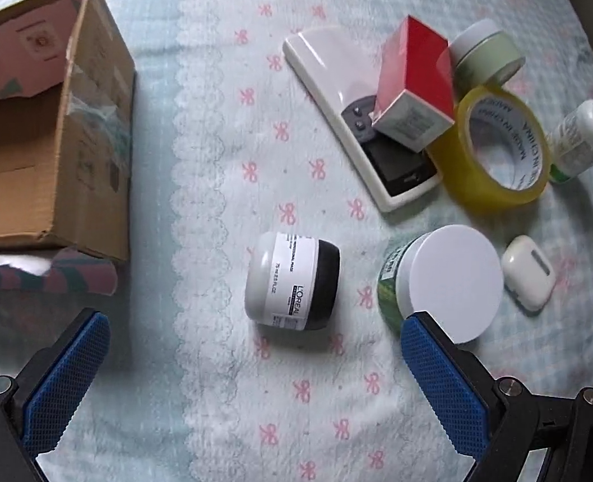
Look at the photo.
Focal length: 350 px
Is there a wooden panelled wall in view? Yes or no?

no

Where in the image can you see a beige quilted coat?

not in the image

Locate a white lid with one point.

(447, 283)

